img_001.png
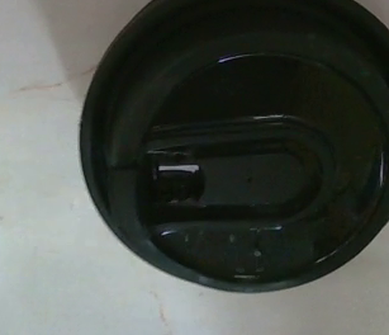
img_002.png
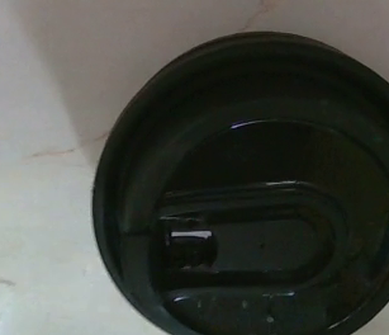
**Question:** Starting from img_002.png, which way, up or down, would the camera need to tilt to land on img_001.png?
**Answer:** Down

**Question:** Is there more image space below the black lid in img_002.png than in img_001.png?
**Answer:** No

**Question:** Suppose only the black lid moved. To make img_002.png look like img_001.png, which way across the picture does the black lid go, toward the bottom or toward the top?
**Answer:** Toward the top

